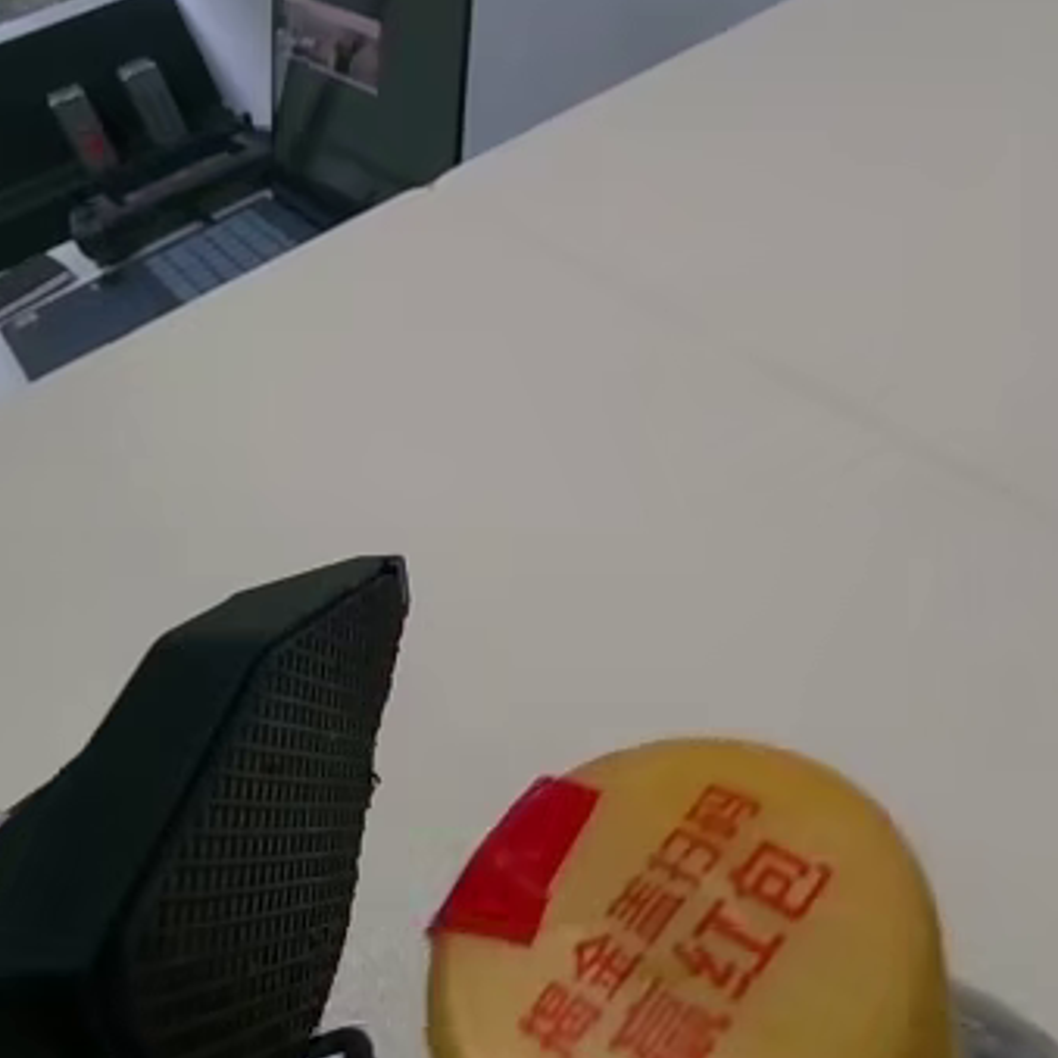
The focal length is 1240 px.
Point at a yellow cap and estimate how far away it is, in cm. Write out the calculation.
Pixel: (697, 990)
Edge pixels: (429, 983), (944, 983)
Size in the image = 944 - 429 = 515 px
True size ~ 3.3 cm
Distance from the camera = focal length * true size / size in the image = 1240 * 3.3 / 515 = 7.9 cm
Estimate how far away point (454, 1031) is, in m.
0.08
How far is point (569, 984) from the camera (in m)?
0.08
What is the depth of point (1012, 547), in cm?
31.5
